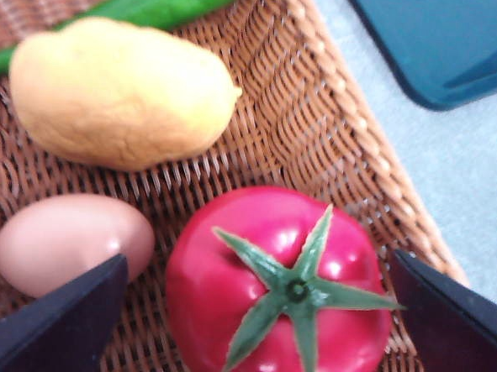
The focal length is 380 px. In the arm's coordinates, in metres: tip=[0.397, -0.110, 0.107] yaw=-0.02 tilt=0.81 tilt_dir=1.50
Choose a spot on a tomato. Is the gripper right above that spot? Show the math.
Tomato: at (275, 284)
Going straight down, the gripper lands at: (263, 262)
Error right in the image ≈ 0.004 m
Error up in the image ≈ -0.007 m
Image right, in the arm's axes = (cos(yaw), sin(yaw)) = (cos(-0.02), sin(-0.02)) = (1.000, -0.020)
Image up, in the arm's axes = (-sin(yaw), cos(yaw)) = (0.020, 1.000)
Move = error right × image right + error up × image up = 0.004 × (1.000, -0.020) + (-0.007) × (0.020, 1.000) = (0.004, -0.007) m
Target = tip + move = (0.397, -0.110) + (0.004, -0.007) = (0.401, -0.117) m
Length of the move = √(0.004² + (-0.007)²) = 0.008 m
Lined up (within 0.02 m)? 0.008 < 0.02, so yes
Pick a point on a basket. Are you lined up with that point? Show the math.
Basket: at (321, 129)
Going straight down, the gripper lands at: (263, 262)
Error right in the image ≈ 0.031 m
Error up in the image ≈ 0.070 m
Image right, in the arm's axes = (cos(yaw), sin(yaw)) = (cos(-0.02), sin(-0.02)) = (1.000, -0.020)
Image up, in the arm's axes = (-sin(yaw), cos(yaw)) = (0.020, 1.000)
Move = error right × image right + error up × image up = 0.031 × (1.000, -0.020) + 0.070 × (0.020, 1.000) = (0.032, 0.069) m
Target = tip + move = (0.397, -0.110) + (0.032, 0.069) = (0.429, -0.041) m
Length of the move = √(0.032² + 0.069²) = 0.076 m
Lined up (within 0.02 m)? 0.076 ≥ 0.02, so no
